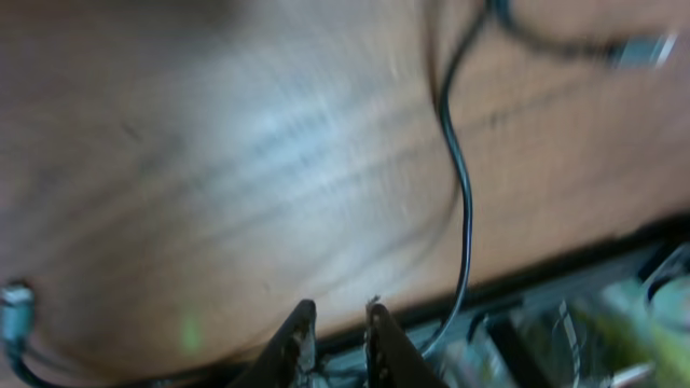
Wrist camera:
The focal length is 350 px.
Would moving the gripper 6 cm in its pointing direction leave it still before the small plug @ (645, 50)?
(a) Yes (b) No
Answer:
(a) Yes
how far sideways is the small plug @ (645, 50) from the tool tip
(a) left 13.8 cm (b) right 13.8 cm
Answer:
(b) right 13.8 cm
Should the gripper go up or down in the onboard camera view so it's aimed squarely at the small plug @ (645, 50)?
(a) down (b) up
Answer:
(b) up
